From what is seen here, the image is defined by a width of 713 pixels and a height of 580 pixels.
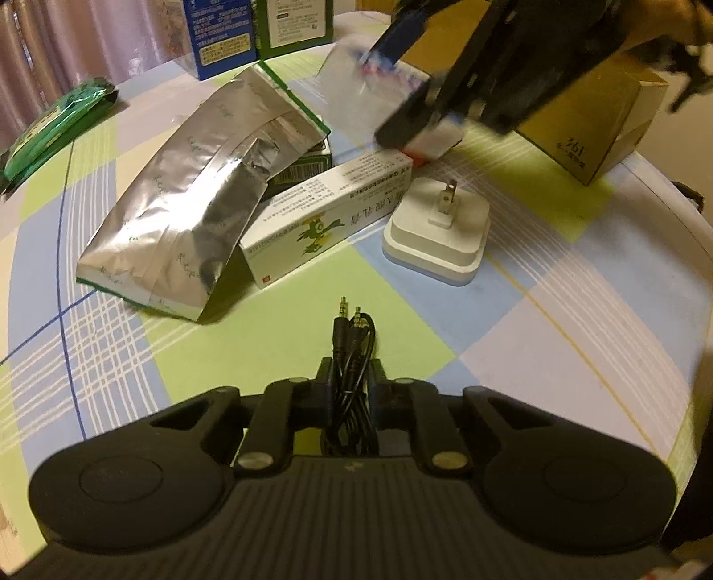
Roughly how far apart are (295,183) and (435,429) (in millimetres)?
176

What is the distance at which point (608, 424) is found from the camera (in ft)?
0.474

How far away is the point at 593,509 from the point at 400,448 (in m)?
0.115

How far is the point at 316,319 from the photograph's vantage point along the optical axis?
0.181 meters

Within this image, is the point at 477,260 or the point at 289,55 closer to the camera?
the point at 477,260

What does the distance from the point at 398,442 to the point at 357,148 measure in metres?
0.224

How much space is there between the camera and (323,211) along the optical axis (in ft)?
0.596

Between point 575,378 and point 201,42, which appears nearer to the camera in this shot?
point 575,378

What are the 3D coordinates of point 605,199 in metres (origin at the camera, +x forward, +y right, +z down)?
(0.249, 0.247, -0.082)

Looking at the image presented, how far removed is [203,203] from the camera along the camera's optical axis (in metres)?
0.157

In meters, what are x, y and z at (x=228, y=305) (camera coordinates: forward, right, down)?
(0.184, -0.076, 0.014)

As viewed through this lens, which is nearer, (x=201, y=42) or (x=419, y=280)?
(x=419, y=280)

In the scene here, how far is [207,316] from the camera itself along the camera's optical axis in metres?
0.180

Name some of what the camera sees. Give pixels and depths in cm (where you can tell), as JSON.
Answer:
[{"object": "checked tablecloth", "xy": [556, 312], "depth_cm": 18.4}, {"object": "coiled black audio cable", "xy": [351, 352]}, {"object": "crumpled silver foil bag", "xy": [195, 196], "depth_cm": 15.6}, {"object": "green packet", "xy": [53, 130]}, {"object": "white-and-green ointment carton", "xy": [327, 214], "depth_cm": 18.5}, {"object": "floss pick box", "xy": [354, 95]}]

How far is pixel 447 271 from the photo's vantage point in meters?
0.187

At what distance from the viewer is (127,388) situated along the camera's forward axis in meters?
0.152

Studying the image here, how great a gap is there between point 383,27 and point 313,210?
529mm

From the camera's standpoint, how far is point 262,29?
0.339m
